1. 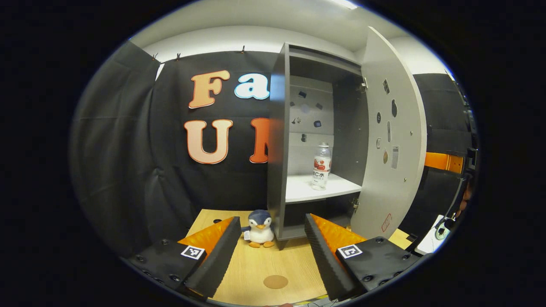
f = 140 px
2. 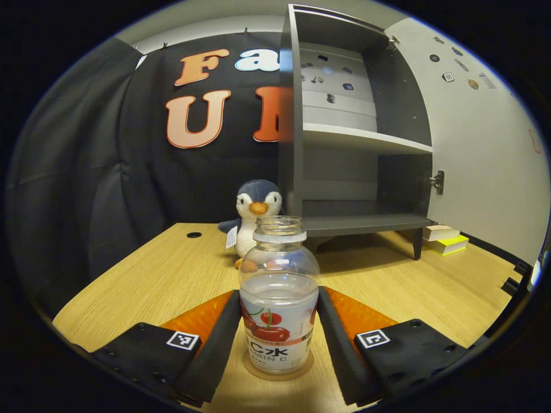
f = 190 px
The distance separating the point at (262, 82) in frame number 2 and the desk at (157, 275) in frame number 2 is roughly 91.7 cm.
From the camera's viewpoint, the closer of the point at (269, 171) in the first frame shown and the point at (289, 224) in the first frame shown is the point at (289, 224) in the first frame shown.
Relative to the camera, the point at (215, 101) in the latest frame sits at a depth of 65.9 cm.
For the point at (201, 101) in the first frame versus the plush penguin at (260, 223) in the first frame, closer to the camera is the plush penguin at (260, 223) in the first frame.
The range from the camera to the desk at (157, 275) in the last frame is 33.7 cm.
